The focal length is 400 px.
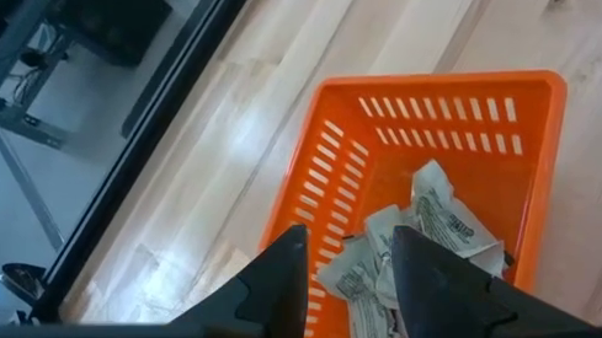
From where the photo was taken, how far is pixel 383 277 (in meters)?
0.188

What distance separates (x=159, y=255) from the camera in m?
0.317

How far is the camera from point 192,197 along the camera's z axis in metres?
0.321

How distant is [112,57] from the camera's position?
229.3cm

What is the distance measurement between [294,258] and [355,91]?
130 mm

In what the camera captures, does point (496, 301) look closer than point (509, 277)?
Yes

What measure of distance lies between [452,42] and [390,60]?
40mm

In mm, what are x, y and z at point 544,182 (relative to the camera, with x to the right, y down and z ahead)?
(82, 5, 130)

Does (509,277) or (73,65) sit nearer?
(509,277)

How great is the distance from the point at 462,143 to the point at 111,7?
245.1 cm

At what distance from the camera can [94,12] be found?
7.069ft

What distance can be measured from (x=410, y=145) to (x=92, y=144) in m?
2.427

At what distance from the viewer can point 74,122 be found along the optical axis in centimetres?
254.6

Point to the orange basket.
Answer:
(336, 159)

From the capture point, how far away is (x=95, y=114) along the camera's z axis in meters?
2.424

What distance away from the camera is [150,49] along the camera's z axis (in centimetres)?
234.3

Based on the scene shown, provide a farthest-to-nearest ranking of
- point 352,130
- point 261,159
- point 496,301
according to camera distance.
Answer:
1. point 261,159
2. point 352,130
3. point 496,301

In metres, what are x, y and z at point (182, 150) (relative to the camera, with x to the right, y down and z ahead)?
(-0.103, -0.016, 0.353)
